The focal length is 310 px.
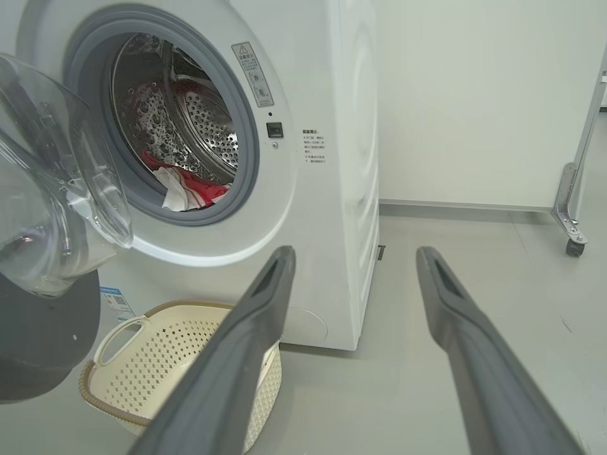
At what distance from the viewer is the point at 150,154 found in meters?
0.606

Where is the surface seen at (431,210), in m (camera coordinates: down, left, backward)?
(-0.057, -0.428, -1.010)

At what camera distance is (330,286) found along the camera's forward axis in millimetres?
499

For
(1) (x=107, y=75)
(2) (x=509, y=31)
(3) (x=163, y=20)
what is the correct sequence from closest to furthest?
(3) (x=163, y=20), (1) (x=107, y=75), (2) (x=509, y=31)

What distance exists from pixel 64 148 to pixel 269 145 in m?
0.211

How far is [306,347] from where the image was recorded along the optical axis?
24.02 inches

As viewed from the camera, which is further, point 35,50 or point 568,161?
point 568,161

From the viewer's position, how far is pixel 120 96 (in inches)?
21.13

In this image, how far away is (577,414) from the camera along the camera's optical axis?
0.409 m

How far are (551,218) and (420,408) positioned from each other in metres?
0.766

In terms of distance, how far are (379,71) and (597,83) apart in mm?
546

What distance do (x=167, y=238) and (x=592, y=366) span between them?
29.87 inches

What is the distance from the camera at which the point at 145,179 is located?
56.7cm

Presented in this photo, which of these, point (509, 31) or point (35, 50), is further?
point (509, 31)

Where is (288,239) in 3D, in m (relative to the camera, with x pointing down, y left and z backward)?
(0.017, 0.022, -0.471)

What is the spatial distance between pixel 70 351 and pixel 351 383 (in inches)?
15.59

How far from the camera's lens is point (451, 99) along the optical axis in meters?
0.799

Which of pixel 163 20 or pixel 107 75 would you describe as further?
pixel 107 75

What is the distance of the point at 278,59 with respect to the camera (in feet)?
1.150

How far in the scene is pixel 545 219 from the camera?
0.868m

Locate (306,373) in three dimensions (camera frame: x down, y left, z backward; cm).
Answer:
(25.9, -0.7, -56.2)

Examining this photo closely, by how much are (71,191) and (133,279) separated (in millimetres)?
342

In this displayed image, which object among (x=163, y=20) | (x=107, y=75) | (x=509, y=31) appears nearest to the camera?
(x=163, y=20)
